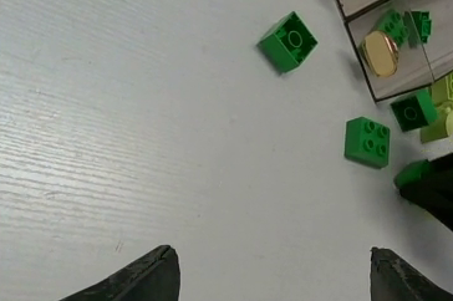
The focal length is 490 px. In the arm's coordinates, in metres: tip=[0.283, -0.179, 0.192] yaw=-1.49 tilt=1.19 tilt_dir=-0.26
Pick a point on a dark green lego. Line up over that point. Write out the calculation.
Dark green lego: at (415, 111)
Going straight down, the gripper lands at: (86, 273)
Offset right in the image: about 0.274 m
Offset up in the image: about 0.156 m
Image right, in the arm's axes = (cos(yaw), sin(yaw)) = (cos(-1.49), sin(-1.49)) = (0.081, -0.997)
Image up, in the arm's axes = (-sin(yaw), cos(yaw)) = (0.997, 0.081)
Move = offset right * image right + offset up * image up = 0.274 * (0.081, -0.997) + 0.156 * (0.997, 0.081) = (0.178, -0.261) m
New position = tip + move = (0.283, -0.179) + (0.178, -0.261) = (0.461, -0.440) m
Length of the move = sqrt(0.178^2 + (-0.261)^2) = 0.316 m
Lined up already (within 0.02 m)? 0.316 >= 0.02, so no
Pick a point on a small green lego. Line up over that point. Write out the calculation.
Small green lego: at (367, 137)
Going straight down, the gripper lands at: (86, 273)
Offset right in the image: about 0.214 m
Offset up in the image: about 0.121 m
Image right, in the arm's axes = (cos(yaw), sin(yaw)) = (cos(-1.49), sin(-1.49)) = (0.081, -0.997)
Image up, in the arm's axes = (-sin(yaw), cos(yaw)) = (0.997, 0.081)
Move = offset right * image right + offset up * image up = 0.214 * (0.081, -0.997) + 0.121 * (0.997, 0.081) = (0.138, -0.204) m
New position = tip + move = (0.283, -0.179) + (0.138, -0.204) = (0.421, -0.383) m
Length of the move = sqrt(0.138^2 + (-0.204)^2) = 0.246 m
Lined up already (within 0.02 m)? 0.246 >= 0.02, so no
